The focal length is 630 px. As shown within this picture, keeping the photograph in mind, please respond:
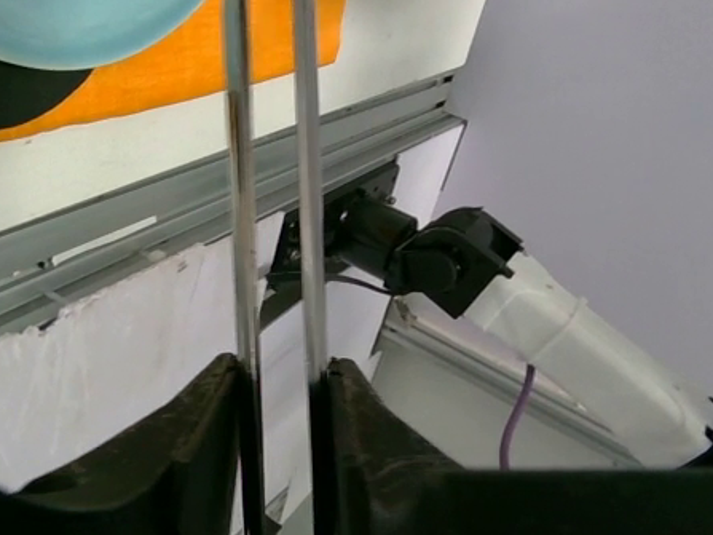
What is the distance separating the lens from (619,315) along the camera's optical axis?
2.596 ft

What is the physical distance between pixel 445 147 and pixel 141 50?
0.552 m

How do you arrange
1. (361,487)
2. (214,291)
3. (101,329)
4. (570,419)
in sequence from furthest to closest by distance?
(570,419) → (214,291) → (101,329) → (361,487)

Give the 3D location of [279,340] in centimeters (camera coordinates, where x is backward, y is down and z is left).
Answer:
(-59.1, 7.0, 7.3)

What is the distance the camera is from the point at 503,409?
2.873ft

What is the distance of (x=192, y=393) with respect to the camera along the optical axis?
0.114 meters

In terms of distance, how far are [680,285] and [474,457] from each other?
14.69 inches

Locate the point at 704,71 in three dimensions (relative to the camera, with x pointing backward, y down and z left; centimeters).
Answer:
(-66.5, -19.7, -34.9)

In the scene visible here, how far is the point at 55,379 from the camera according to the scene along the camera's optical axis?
31.7 cm

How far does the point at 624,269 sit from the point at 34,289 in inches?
26.44

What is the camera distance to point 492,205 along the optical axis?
0.813 metres

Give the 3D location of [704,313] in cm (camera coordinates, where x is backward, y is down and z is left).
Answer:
(-74.7, 5.4, -40.0)

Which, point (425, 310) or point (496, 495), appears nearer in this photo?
point (496, 495)

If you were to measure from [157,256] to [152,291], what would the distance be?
22 mm

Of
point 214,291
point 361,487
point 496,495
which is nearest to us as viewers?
point 496,495

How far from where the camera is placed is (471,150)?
31.52 inches

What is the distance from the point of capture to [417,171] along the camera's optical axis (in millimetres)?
718

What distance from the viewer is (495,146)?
78.5cm

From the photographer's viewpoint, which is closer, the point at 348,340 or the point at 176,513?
the point at 176,513

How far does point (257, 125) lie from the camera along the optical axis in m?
0.390

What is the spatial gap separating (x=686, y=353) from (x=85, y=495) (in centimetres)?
82.7

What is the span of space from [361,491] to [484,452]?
89.9cm

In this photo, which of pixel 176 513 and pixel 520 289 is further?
pixel 520 289
